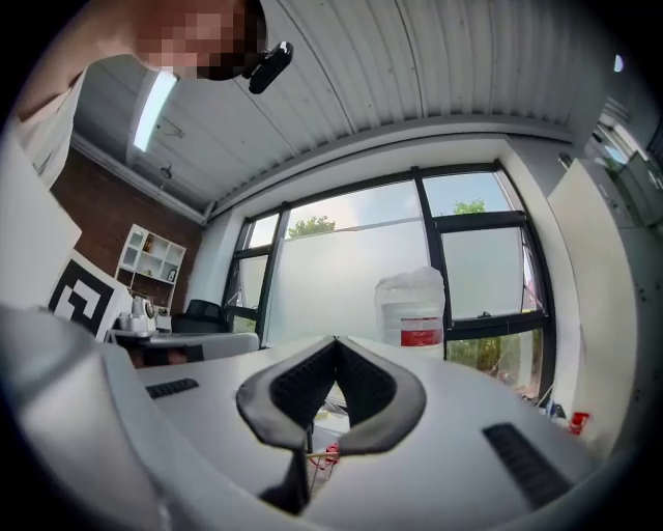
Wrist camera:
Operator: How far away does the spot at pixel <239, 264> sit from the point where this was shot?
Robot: The depth is 2119 mm.
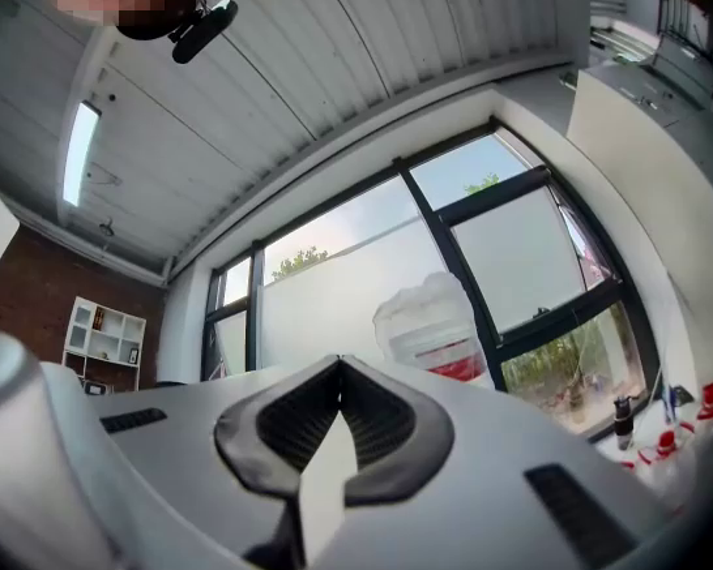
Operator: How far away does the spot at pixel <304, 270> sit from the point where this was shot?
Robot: The depth is 1586 mm.
